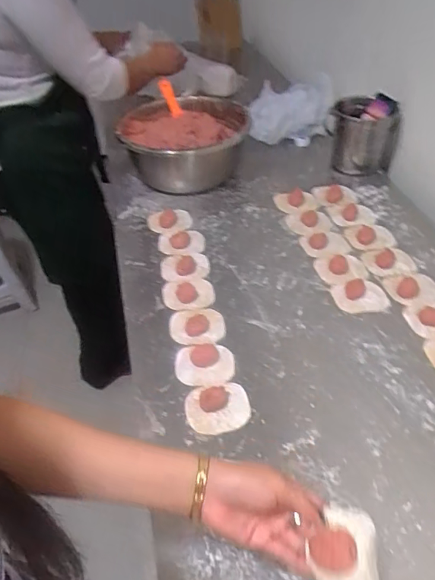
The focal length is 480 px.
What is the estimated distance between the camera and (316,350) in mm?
701

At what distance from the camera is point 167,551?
493 millimetres

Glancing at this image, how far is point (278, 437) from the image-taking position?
59.2 cm

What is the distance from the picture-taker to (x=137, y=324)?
75.0cm

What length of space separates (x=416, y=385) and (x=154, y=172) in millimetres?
677

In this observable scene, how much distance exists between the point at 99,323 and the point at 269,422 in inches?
33.35

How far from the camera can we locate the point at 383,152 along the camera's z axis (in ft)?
3.484

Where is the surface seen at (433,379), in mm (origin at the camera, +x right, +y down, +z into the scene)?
(294, 121, 647)

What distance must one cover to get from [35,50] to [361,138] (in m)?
0.697

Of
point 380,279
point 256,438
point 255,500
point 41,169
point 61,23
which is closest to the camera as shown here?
point 255,500

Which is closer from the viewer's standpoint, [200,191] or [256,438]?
[256,438]

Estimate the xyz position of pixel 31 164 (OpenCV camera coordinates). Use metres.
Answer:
(-0.422, -0.283, 1.082)

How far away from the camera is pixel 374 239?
34.83 inches

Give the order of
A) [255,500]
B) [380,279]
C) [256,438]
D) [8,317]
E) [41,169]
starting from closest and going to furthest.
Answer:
[255,500] < [256,438] < [380,279] < [41,169] < [8,317]

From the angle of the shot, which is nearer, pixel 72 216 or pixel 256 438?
pixel 256 438

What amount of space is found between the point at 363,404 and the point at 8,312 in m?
1.635

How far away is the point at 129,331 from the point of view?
0.741m

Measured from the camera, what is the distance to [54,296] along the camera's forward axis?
76.07 inches

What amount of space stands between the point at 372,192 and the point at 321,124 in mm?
243

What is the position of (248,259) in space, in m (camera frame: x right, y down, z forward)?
(0.057, -0.054, 0.859)

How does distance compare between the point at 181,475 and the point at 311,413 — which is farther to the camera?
the point at 311,413

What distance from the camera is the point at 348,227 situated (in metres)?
0.913

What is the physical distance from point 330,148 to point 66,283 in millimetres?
769
